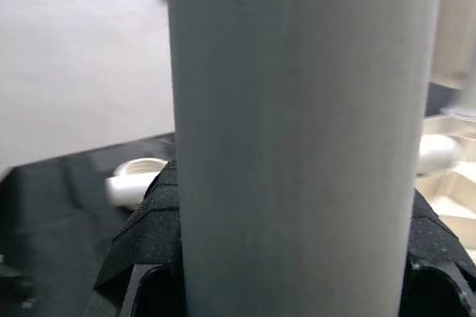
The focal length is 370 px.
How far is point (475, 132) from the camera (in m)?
0.431
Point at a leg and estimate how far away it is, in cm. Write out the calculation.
Position in the image: (304, 111)
Edge pixels: (175, 120), (421, 120)
Size in the image = 421 - 175 = 246 px
Actual size ~ 4.1 cm
Depth = focal length * actual size / size in the image = 370 * 4.1 / 246 = 6.2 cm
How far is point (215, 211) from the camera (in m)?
0.056
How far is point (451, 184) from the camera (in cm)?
33.6
